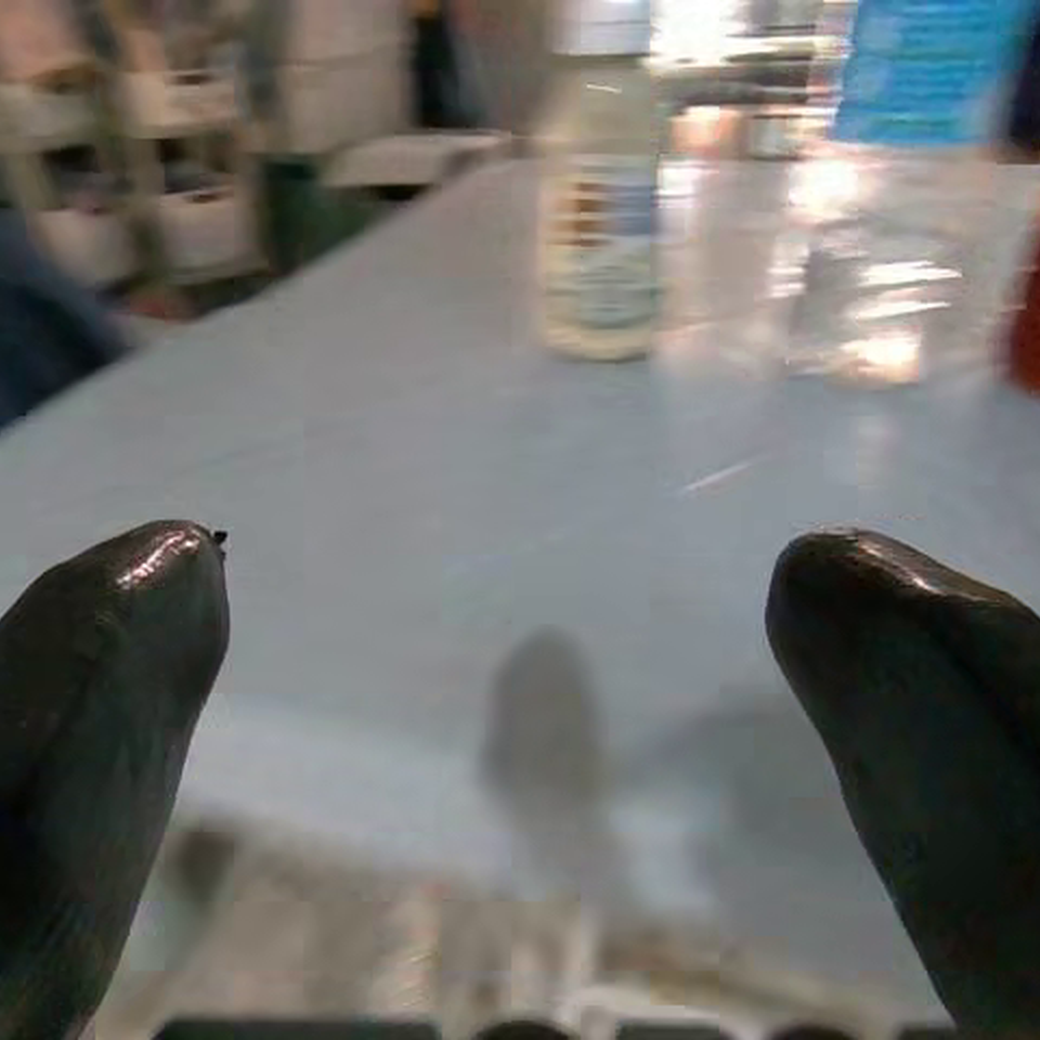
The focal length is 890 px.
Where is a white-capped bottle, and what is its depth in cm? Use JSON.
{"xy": [603, 128], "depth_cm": 32.8}
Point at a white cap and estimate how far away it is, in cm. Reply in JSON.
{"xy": [627, 33], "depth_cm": 31.7}
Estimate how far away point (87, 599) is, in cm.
7.3
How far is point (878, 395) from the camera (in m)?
0.343
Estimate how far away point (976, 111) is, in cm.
28.6
